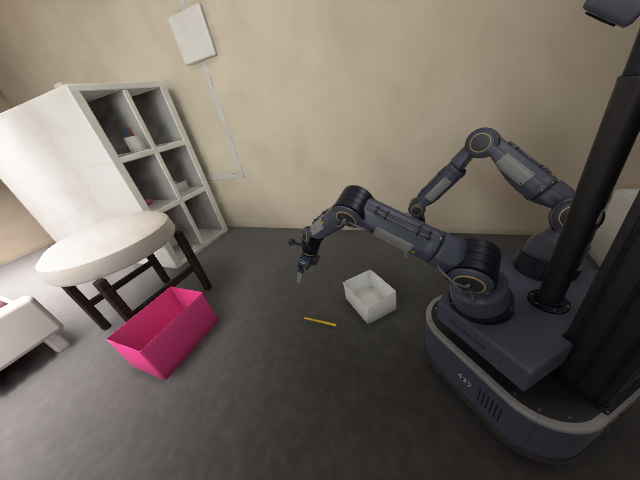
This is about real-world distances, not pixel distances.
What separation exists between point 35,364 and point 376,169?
234.5 cm

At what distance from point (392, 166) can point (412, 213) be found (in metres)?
0.723

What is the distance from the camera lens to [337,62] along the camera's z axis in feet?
4.627

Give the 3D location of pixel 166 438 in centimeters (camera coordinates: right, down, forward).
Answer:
(-58.0, 75.0, 90.7)

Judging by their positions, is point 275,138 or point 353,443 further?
point 275,138

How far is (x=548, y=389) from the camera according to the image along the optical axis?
0.610 meters

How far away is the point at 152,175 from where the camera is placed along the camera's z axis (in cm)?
190.8

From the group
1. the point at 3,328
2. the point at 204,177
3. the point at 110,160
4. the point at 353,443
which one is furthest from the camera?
the point at 204,177

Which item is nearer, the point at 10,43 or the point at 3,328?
the point at 3,328

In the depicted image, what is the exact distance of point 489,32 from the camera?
1127mm

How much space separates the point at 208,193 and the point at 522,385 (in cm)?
236.1

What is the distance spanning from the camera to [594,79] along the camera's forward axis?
108.7 cm

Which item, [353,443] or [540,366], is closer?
[540,366]

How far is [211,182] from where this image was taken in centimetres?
230.0

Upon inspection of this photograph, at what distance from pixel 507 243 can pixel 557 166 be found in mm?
478

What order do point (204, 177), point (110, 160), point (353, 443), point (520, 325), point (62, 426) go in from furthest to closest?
point (204, 177), point (110, 160), point (62, 426), point (353, 443), point (520, 325)

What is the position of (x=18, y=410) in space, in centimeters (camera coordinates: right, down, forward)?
(-141.3, 79.9, 112.5)

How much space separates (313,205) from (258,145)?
640 mm

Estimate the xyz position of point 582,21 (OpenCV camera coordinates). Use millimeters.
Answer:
(1109, -923, 1014)

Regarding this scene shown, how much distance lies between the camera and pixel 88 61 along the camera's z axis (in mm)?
2066

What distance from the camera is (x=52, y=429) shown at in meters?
1.018

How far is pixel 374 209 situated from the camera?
610mm

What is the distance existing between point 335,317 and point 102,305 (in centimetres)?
171.7
